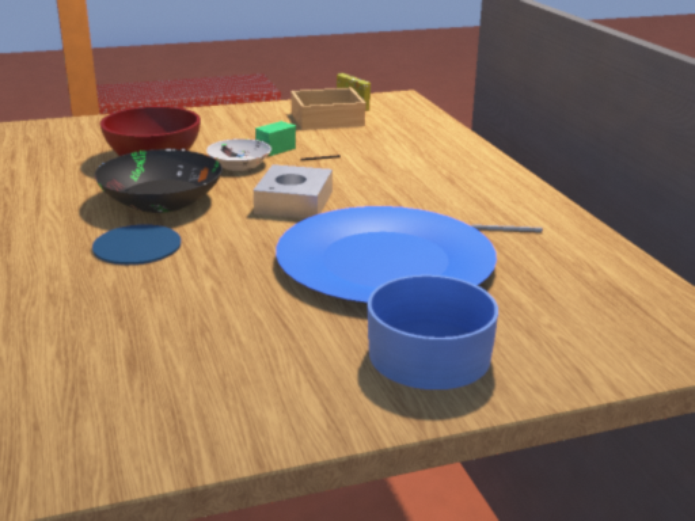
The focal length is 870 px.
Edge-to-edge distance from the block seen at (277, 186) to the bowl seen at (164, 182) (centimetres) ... 4.8
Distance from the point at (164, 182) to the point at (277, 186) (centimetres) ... 16.7
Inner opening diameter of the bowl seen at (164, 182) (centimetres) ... 15.4
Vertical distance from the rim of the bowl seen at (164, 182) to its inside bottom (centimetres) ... 3.2
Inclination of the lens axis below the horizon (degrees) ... 27
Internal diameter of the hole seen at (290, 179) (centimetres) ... 4.0
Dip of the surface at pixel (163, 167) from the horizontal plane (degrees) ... 45
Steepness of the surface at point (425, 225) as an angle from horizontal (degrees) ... 12
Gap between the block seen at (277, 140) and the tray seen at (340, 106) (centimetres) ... 7.2
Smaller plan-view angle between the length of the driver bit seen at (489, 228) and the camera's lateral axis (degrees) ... 4
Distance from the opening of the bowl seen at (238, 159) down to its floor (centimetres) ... 1.9
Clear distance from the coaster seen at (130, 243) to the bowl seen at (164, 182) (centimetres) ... 2.3
